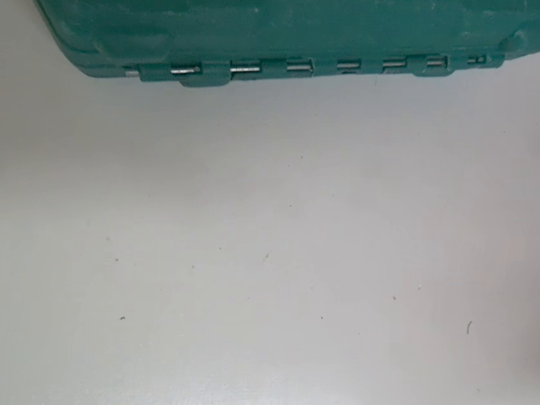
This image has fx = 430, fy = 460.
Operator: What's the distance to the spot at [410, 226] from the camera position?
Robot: From the lens, the spot at [410, 226] is about 0.247 m away.
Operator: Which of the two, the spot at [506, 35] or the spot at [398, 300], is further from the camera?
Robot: Between the spot at [506, 35] and the spot at [398, 300], the object deeper in the scene is the spot at [398, 300].
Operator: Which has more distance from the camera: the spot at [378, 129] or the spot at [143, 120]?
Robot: Between the spot at [143, 120] and the spot at [378, 129], the object deeper in the scene is the spot at [378, 129].
